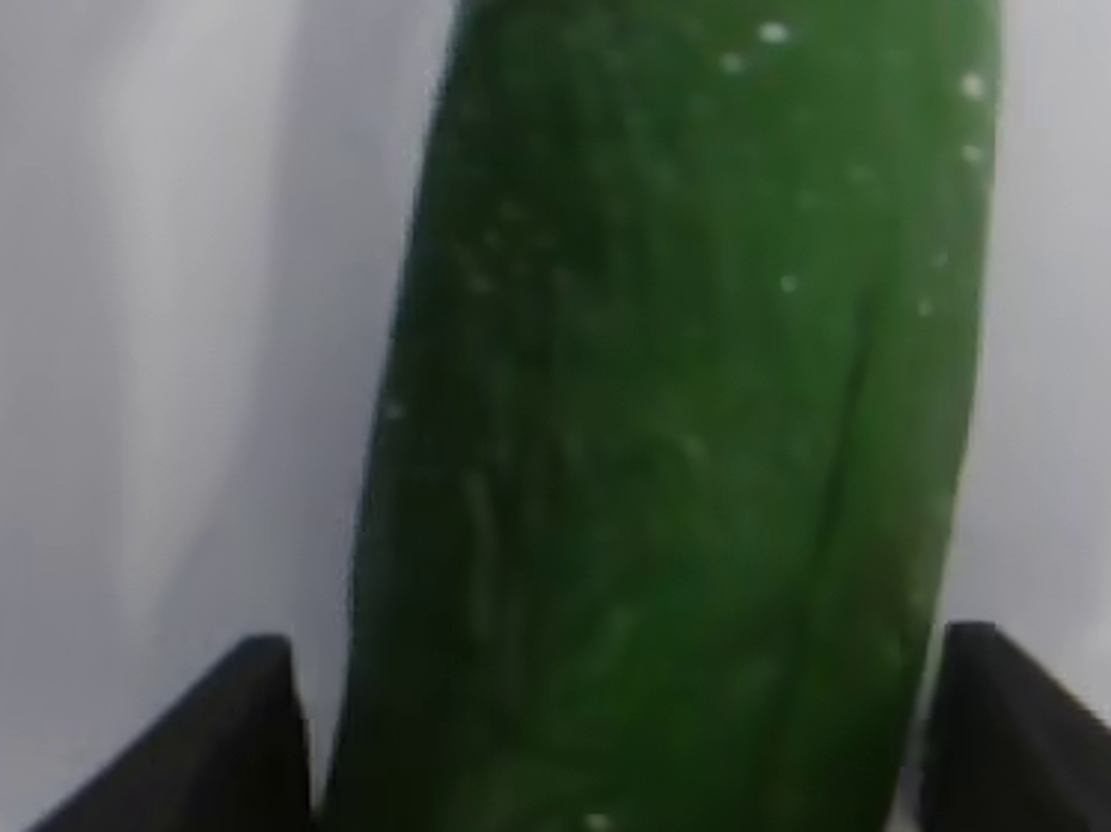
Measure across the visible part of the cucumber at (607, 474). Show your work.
Physical size: about 4.0 cm
Edge pixels: (376, 439), (945, 527)
Apparent size = sqrt((945 - 376)^2 + (527 - 439)^2) = 576 px
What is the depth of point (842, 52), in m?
0.092
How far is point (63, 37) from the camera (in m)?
0.156
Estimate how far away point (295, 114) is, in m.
0.151
